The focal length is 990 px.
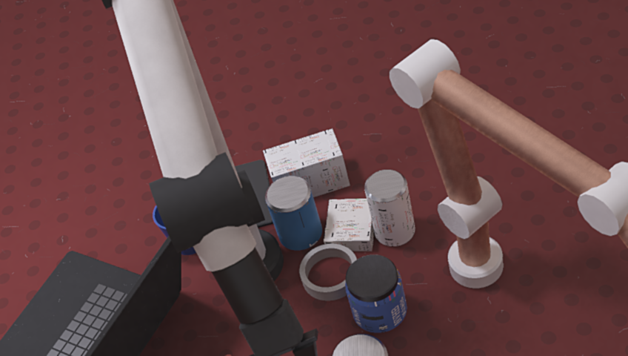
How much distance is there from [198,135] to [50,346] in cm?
66.2

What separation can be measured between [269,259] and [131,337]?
25.5 cm

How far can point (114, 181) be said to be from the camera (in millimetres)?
1808

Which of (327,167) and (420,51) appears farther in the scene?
(327,167)

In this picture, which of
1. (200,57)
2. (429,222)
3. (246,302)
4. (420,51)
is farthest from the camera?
(200,57)

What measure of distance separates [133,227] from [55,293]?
0.177 meters

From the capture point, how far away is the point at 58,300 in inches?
64.41

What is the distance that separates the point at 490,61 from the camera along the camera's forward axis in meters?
1.828

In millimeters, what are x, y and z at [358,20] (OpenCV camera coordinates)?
(90, -315, 1974)

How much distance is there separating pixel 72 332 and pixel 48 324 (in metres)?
0.050

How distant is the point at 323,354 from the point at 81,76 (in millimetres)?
869

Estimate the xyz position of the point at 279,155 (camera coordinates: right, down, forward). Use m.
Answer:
(-0.058, -0.038, 1.660)

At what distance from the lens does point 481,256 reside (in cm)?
147.8

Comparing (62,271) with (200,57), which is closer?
(62,271)

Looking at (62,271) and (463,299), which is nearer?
(463,299)

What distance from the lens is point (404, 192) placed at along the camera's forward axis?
1.511 meters

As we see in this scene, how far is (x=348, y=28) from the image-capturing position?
196.4cm

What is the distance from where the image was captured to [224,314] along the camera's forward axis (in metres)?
1.569

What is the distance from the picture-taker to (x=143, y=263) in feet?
5.473

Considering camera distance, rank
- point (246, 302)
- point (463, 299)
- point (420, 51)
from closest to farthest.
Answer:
point (246, 302) < point (420, 51) < point (463, 299)

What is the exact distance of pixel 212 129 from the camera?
4.389 ft

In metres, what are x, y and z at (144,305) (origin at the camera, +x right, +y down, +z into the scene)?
(-0.247, 0.186, 1.441)

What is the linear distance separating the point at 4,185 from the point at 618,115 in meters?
1.125
